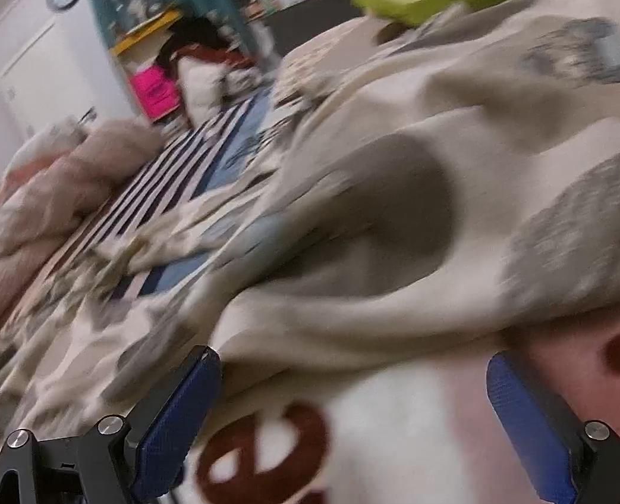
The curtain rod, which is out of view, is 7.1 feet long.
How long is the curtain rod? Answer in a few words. 7.1 feet
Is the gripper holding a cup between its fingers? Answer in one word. No
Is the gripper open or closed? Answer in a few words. It is open.
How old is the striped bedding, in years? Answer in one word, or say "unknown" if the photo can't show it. Unknown
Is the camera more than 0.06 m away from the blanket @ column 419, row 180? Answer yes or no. Yes
